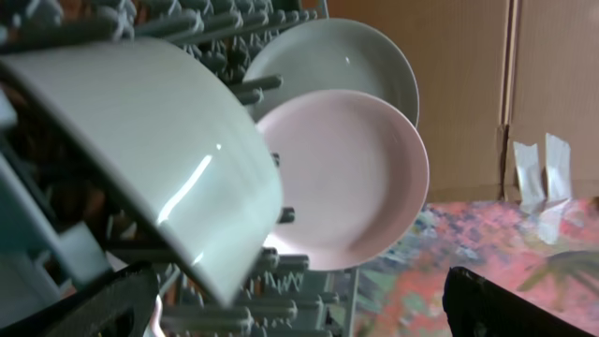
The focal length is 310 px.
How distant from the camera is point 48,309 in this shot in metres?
0.062

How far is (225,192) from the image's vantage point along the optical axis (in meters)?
0.096

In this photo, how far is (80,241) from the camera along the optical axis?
82 millimetres

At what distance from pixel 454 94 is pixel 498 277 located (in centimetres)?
64.0

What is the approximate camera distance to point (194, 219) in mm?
84

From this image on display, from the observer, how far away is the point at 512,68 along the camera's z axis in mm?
697

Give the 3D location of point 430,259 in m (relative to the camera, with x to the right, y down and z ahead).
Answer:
(0.440, 0.305, 1.021)

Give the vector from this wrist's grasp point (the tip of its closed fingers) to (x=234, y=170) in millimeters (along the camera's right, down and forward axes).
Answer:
(-21, -33, 5)

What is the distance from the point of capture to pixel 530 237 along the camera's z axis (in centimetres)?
88.9

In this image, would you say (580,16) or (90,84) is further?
(580,16)

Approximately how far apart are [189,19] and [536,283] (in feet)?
3.969

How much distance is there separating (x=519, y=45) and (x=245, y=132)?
806 millimetres

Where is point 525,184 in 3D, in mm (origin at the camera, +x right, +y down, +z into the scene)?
(607, 42, 813)

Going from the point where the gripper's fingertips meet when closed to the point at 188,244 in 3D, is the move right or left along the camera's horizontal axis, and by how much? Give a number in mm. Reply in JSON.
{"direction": "left", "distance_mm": 29}

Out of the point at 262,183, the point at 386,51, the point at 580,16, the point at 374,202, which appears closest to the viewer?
the point at 262,183

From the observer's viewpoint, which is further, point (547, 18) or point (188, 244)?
point (547, 18)

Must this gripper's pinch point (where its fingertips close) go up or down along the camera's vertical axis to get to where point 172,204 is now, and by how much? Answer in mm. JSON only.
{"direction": "up", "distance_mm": 25}

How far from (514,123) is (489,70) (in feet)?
0.499

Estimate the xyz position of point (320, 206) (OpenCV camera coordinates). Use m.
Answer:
(0.021, 0.038, 0.314)

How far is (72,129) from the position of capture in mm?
71

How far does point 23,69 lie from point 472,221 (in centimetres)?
105.2

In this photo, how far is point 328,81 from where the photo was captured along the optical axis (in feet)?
1.016

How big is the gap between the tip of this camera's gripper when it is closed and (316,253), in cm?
23.2

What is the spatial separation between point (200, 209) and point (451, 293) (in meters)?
0.079

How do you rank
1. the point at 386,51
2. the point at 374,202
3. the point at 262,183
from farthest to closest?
the point at 374,202
the point at 386,51
the point at 262,183

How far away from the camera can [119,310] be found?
0.255 feet

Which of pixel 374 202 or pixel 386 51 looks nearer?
pixel 386 51
